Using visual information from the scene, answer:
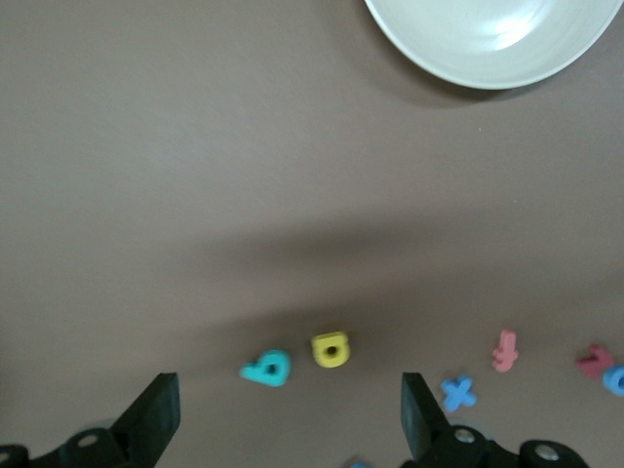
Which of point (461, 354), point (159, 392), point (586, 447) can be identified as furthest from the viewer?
point (586, 447)

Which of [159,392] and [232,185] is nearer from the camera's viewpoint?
[159,392]

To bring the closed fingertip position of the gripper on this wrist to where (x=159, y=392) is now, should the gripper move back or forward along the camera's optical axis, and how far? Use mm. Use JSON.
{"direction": "back", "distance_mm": 33}

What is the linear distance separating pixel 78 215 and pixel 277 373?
183 millimetres

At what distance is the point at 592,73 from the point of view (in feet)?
0.94

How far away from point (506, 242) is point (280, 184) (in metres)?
0.18

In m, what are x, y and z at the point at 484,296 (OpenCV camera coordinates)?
(0.137, 0.047, 0.305)

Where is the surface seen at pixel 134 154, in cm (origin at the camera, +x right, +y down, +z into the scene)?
(-12.6, -5.8, 26.1)

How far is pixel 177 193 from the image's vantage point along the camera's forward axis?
268 millimetres

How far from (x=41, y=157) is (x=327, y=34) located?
0.21 metres

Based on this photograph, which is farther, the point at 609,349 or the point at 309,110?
the point at 609,349

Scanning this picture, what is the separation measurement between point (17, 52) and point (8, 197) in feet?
0.31

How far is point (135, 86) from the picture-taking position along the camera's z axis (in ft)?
0.84

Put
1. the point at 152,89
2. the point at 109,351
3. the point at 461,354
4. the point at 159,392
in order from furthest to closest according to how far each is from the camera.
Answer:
the point at 461,354 > the point at 109,351 > the point at 152,89 > the point at 159,392

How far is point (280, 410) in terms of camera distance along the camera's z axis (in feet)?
0.98

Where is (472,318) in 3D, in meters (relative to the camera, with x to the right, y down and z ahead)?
(0.128, 0.065, 0.306)

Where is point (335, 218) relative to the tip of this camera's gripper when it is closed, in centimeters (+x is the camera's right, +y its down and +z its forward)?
(2.6, -7.7, 11.8)

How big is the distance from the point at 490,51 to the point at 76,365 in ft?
1.24

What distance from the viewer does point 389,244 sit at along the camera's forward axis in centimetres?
29.0

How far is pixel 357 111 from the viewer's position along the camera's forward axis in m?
0.27

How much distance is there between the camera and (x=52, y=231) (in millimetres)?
262

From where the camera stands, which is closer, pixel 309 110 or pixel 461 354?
pixel 309 110

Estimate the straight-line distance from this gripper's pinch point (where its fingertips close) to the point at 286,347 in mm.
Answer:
131

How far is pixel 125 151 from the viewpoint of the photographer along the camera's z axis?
26.0 cm

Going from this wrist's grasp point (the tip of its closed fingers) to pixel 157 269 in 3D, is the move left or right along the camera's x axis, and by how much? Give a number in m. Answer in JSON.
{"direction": "left", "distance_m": 0.104}

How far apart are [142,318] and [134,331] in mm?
12

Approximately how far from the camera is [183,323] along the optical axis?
11.06 inches
